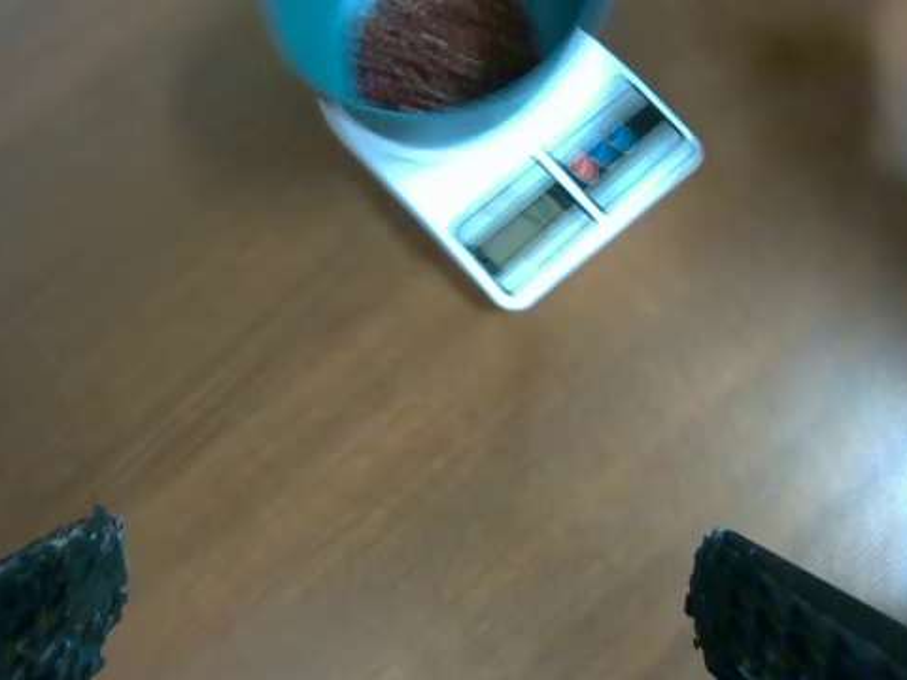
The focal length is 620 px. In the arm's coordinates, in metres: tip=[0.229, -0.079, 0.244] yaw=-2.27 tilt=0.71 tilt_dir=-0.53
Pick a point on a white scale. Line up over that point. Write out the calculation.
White scale: pixel (524, 197)
Spot straight below the gripper: (478, 512)
Offset right in the image ≈ 0.029 m
Offset up in the image ≈ 0.177 m
Image right, in the arm's axes = (cos(yaw), sin(yaw)) = (cos(-2.27), sin(-2.27)) = (-0.644, -0.765)
Image up, in the arm's axes = (-sin(yaw), cos(yaw)) = (0.765, -0.644)
Move = offset right × image right + offset up × image up = 0.029 × (-0.644, -0.765) + 0.177 × (0.765, -0.644) = (0.117, -0.136) m
Goal = tip + move = (0.229, -0.079) + (0.117, -0.136) = (0.346, -0.215) m
Distance to move = √(0.117² + (-0.136)²) = 0.179 m
Lined up before moving (within 0.02 m)? 0.179 ≥ 0.02, so no
